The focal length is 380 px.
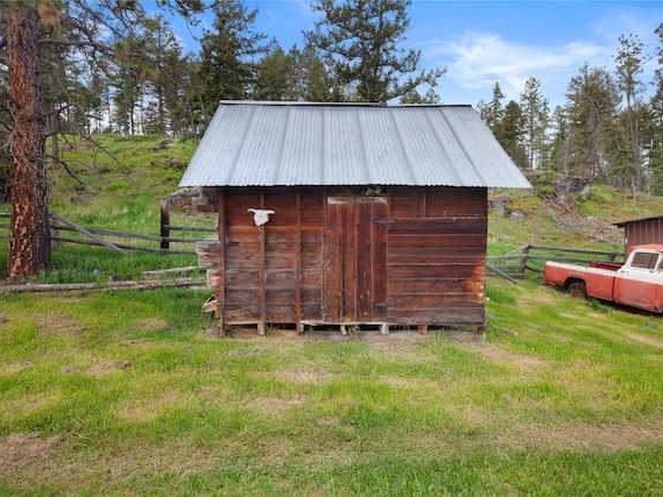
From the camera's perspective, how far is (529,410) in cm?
472

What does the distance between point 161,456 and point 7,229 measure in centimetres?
1287

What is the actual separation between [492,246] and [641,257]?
8407 mm

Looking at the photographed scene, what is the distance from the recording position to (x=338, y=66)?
21388mm

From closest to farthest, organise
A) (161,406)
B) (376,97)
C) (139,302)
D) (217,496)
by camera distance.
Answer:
1. (217,496)
2. (161,406)
3. (139,302)
4. (376,97)

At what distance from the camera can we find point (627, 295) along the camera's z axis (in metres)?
9.71

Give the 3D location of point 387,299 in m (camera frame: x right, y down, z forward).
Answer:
(1.08, 0.99, 7.32)

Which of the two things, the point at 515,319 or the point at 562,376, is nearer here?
the point at 562,376

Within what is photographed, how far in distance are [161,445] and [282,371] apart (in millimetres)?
2060

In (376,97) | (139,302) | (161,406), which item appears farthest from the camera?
(376,97)

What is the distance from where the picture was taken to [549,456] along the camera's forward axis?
3.77 m

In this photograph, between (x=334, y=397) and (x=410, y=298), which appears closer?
(x=334, y=397)

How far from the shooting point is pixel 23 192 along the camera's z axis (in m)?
8.96

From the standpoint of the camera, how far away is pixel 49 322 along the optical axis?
7.28m

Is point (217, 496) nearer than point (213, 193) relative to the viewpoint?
Yes

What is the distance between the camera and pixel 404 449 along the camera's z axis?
3889mm

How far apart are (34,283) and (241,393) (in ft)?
22.5

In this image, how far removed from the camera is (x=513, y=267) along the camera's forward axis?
14.4 m

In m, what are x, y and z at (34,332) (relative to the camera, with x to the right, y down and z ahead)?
(-5.13, 1.45, 6.74)

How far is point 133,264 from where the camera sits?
10.5 m

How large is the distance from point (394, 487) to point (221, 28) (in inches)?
1024

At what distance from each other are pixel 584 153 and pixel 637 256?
37545 millimetres

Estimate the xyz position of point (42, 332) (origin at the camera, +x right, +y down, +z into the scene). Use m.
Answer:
(-5.08, 1.48, 6.86)
